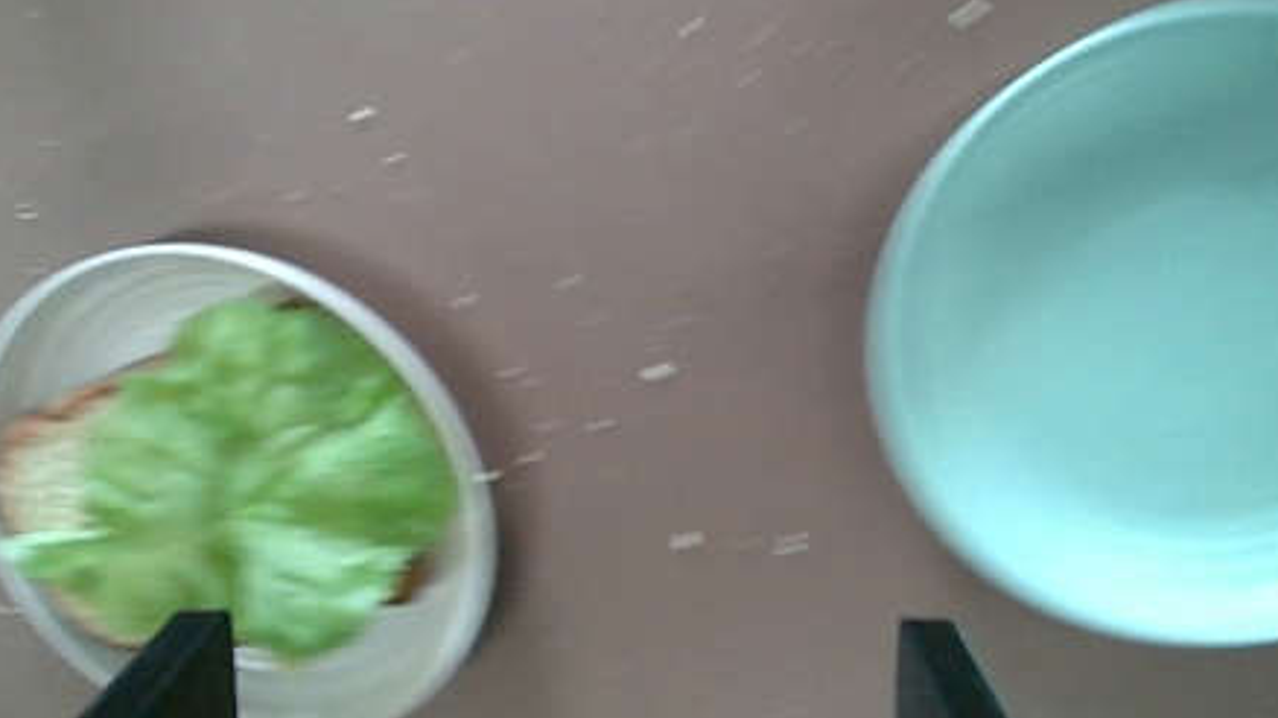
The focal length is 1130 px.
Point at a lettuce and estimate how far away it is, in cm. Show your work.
Position in the image: (266, 477)
Opposite edges: (117, 399), (386, 599)
Size in pixels = sqrt((386 - 117)**2 + (599 - 399)**2) = 335 px
Actual size ~ 12.0 cm
Depth = focal length * actual size / size in pixels = 1130 * 12.0 / 335 = 40.5 cm
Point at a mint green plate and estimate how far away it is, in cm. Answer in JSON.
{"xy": [1224, 322], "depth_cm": 34.2}
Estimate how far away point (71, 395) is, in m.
0.408
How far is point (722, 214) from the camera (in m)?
0.364
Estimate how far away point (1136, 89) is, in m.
0.321
